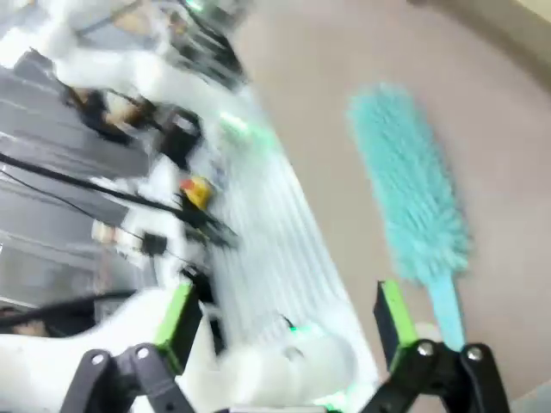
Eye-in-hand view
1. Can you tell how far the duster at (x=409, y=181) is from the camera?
15.1in, roughly.
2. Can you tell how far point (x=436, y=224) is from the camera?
13.5in, roughly.
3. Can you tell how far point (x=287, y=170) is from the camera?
32.1in, roughly.
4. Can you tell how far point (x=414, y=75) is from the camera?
17.0in, roughly.
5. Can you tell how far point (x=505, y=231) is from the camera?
11.7in, roughly.
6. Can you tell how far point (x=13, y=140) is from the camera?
104.1in, roughly.
